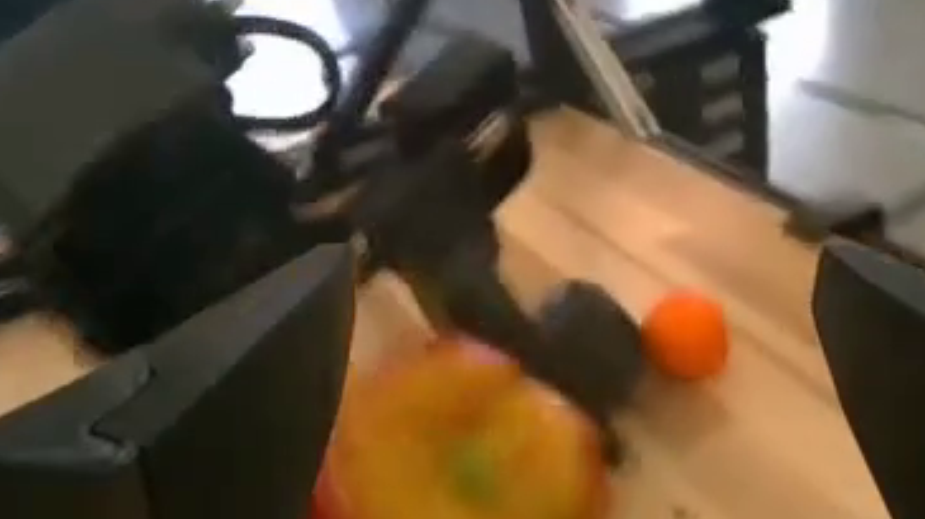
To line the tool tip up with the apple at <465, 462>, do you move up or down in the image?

down

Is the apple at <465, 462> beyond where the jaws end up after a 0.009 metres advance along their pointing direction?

Yes

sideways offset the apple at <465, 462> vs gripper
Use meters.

left: 0.021

